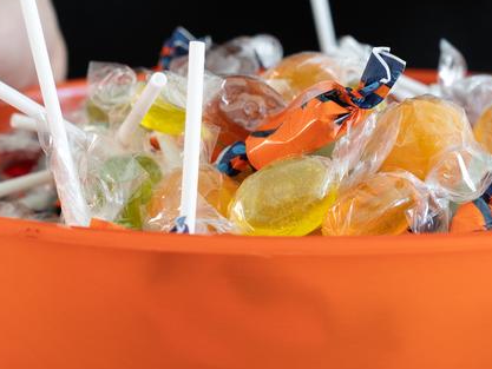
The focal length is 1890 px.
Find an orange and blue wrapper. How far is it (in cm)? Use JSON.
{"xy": [315, 118], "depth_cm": 53.2}
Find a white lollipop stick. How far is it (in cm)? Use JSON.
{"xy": [53, 110], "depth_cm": 51.7}
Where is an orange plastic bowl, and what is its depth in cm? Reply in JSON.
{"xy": [300, 353], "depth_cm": 47.5}
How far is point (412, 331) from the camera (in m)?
0.474
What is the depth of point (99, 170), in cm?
54.4
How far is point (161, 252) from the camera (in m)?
0.465
